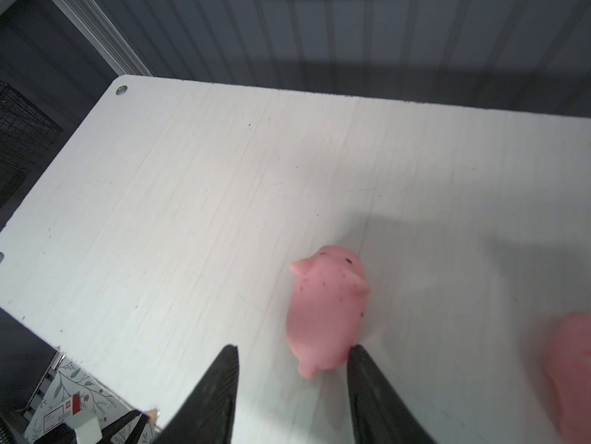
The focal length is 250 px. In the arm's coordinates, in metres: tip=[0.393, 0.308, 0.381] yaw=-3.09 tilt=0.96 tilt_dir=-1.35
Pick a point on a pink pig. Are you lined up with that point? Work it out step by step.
Pink pig: at (329, 296)
Spot straight below the gripper: (290, 358)
Offset right in the picture: about 0.016 m
Offset up in the picture: about 0.019 m
Picture right, in the arm's axes = (cos(yaw), sin(yaw)) = (cos(-3.09), sin(-3.09)) = (-0.999, -0.052)
Picture up, in the arm's axes = (-sin(yaw), cos(yaw)) = (0.052, -0.999)
Move = offset right * picture right + offset up * picture up = 0.016 * (-0.999, -0.052) + 0.019 * (0.052, -0.999) = (-0.015, -0.020) m
Goal = tip + move = (0.393, 0.308) + (-0.015, -0.020) = (0.378, 0.288) m
Distance to move = sqrt((-0.015)^2 + (-0.020)^2) = 0.025 m
Lined up (within 0.02 m)? 0.025 >= 0.02, so no
